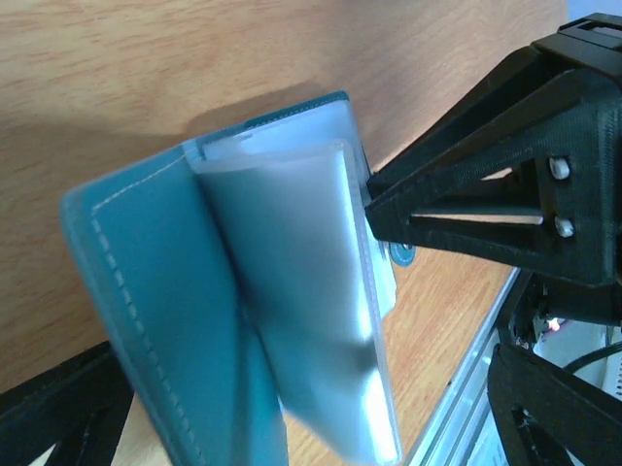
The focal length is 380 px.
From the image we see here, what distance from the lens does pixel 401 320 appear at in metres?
0.216

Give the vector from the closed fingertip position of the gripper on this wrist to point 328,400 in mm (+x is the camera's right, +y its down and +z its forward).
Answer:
(6, 18, 21)

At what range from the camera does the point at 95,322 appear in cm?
10.6

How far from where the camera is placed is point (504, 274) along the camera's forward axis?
0.332 meters

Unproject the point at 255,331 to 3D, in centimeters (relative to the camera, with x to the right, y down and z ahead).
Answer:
(-1.7, 3.3, 12.6)

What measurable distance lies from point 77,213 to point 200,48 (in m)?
0.084

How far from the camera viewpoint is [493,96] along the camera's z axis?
5.39 inches

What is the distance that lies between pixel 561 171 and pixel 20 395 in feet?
0.452

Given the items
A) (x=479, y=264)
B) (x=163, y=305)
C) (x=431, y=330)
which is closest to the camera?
(x=163, y=305)

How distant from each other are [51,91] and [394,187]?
4.24 inches

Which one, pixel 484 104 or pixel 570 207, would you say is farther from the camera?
pixel 484 104

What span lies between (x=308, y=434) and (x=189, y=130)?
13.5 cm

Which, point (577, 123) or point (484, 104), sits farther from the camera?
point (484, 104)

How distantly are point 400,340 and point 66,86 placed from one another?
0.634ft

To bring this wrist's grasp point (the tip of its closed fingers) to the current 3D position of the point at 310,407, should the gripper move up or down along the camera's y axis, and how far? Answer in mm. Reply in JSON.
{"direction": "down", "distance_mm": 24}

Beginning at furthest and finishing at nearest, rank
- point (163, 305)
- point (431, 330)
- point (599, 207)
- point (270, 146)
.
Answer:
point (431, 330)
point (270, 146)
point (599, 207)
point (163, 305)

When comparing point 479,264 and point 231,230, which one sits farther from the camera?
point 479,264

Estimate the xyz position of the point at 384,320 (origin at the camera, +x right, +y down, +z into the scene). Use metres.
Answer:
(0.041, 0.049, 0.203)

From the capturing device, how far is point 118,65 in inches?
4.24

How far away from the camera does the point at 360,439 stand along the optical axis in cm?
11.5

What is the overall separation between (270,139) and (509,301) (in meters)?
0.286

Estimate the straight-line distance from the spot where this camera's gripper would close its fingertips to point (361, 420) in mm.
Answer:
31

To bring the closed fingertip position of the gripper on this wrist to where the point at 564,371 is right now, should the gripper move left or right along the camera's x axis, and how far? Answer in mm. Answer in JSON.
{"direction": "right", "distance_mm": 51}

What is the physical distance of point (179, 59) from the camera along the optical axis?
120 millimetres

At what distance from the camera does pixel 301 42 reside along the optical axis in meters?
0.157

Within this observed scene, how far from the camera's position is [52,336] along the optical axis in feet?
0.323

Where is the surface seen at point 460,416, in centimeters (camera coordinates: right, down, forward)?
(11.0, 13.5, 27.2)
